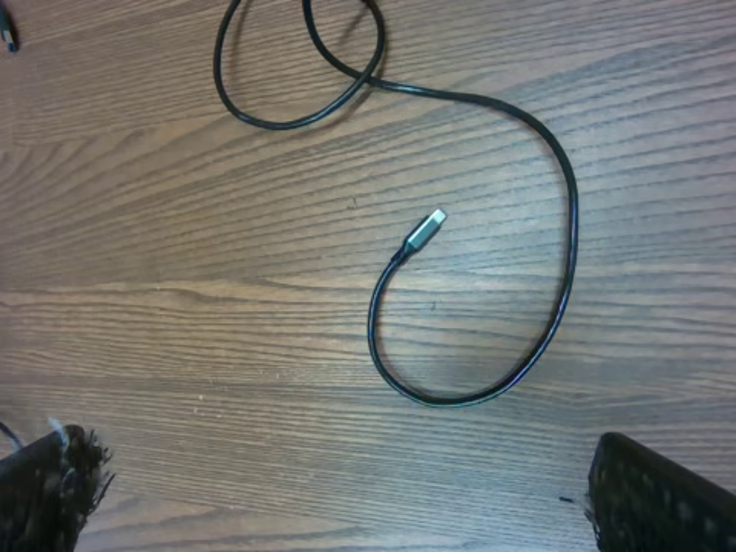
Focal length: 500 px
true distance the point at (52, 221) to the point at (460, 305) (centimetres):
34.0
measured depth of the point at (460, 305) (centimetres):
31.0
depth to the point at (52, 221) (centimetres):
40.4
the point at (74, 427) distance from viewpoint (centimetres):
39.6
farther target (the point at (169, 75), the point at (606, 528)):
point at (169, 75)
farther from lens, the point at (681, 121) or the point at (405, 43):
point at (405, 43)
